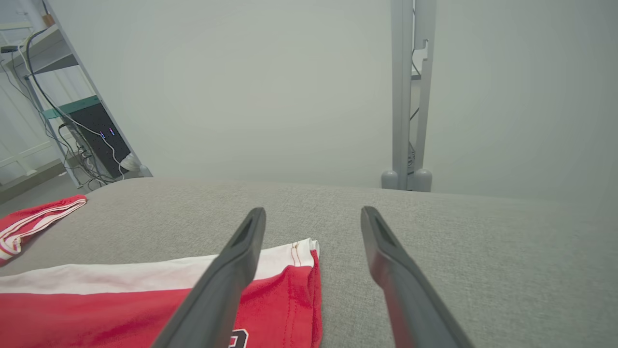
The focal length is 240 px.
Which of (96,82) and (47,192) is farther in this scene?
(47,192)

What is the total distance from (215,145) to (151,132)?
0.283 meters

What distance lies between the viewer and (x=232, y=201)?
1.110ft

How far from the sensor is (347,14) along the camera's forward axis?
0.435 metres

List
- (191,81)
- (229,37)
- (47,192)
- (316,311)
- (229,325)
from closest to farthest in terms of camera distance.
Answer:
(229,325), (316,311), (229,37), (191,81), (47,192)

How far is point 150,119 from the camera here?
801mm

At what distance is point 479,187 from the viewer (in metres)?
0.527

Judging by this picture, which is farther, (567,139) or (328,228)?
(567,139)

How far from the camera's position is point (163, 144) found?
2.803ft

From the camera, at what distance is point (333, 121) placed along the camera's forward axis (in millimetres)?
562

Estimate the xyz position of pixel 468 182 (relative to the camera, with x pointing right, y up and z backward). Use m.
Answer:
(0.358, 0.023, -0.532)

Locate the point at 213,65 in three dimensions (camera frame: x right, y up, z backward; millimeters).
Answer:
(-241, 323, -598)

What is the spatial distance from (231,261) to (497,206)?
11.08 inches

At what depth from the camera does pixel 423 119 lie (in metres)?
0.495

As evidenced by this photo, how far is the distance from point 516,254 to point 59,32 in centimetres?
131.2

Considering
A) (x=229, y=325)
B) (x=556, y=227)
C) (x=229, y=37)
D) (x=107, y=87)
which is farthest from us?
(x=107, y=87)

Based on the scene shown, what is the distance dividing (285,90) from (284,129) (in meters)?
0.099

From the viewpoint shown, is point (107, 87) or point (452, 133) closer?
point (452, 133)

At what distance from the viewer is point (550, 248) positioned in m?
0.186

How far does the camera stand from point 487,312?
5.98 inches

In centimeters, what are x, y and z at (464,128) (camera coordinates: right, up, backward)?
(31.2, 13.0, -47.4)

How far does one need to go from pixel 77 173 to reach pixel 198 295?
2.174 meters

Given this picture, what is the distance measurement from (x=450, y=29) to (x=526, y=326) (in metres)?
0.456
